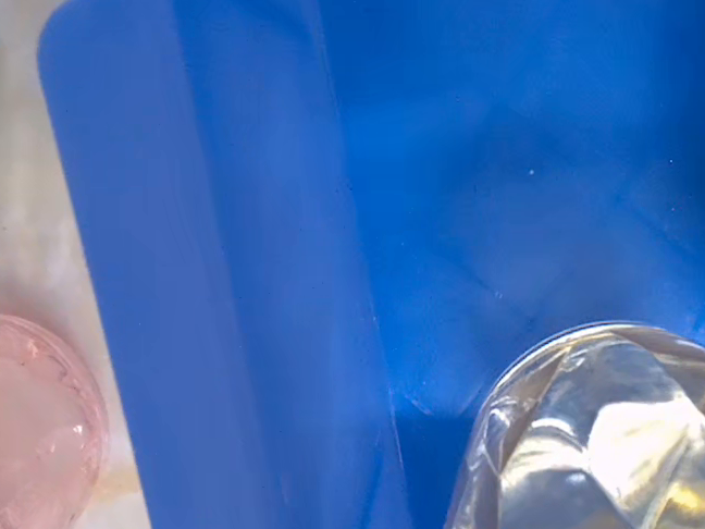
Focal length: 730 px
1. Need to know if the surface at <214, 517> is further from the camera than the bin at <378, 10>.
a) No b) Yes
a)
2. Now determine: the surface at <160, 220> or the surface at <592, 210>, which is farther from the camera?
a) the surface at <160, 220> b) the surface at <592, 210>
b)
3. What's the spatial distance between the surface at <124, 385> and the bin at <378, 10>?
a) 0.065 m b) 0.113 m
b)
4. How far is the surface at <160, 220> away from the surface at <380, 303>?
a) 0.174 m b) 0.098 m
b)
